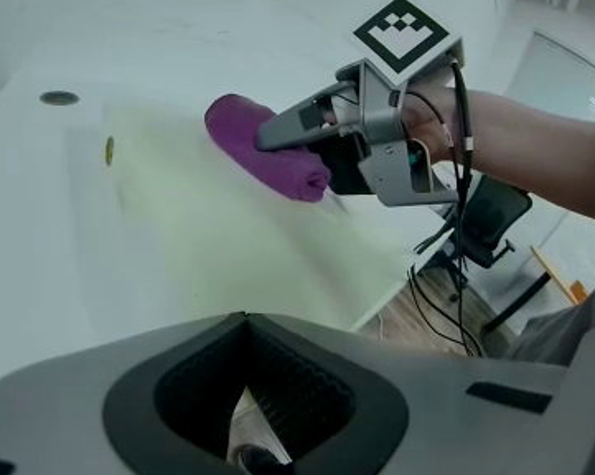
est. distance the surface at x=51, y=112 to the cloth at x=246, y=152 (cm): 32.1
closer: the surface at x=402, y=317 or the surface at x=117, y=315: surface at x=117, y=315
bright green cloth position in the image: Bright green cloth not visible
